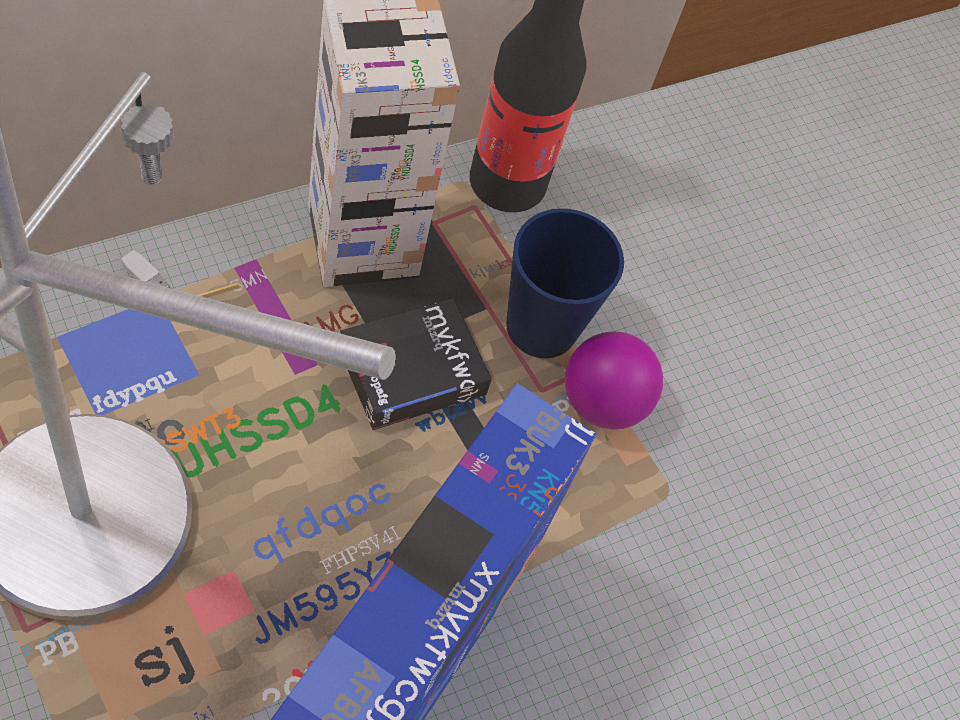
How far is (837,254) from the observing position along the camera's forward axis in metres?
1.070

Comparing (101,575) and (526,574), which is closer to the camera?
(101,575)

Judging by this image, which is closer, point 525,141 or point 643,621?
point 643,621

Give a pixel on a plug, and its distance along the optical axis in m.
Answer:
[142,269], 0.964 m

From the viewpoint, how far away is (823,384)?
3.321 ft

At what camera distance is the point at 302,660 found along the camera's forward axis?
33.80 inches

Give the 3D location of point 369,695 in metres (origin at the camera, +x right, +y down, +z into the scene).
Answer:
(-0.053, 0.160, 0.664)

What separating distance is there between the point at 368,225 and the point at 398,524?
199 mm

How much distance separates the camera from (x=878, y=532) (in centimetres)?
96.1

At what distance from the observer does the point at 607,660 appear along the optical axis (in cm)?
88.8

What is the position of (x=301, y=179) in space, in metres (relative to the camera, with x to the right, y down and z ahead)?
(-0.214, -0.217, 1.674)

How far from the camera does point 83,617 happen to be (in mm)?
843

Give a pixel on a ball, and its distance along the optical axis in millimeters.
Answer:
(614, 380), 915 millimeters

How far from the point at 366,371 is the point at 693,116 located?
25.35 inches

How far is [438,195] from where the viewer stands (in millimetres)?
1040

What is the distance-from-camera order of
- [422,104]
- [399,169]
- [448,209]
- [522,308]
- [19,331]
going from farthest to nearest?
1. [448,209]
2. [522,308]
3. [399,169]
4. [422,104]
5. [19,331]

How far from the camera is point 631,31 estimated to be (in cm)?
170.1

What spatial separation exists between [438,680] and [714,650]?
0.779 ft

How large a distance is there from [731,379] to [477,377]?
0.192 m
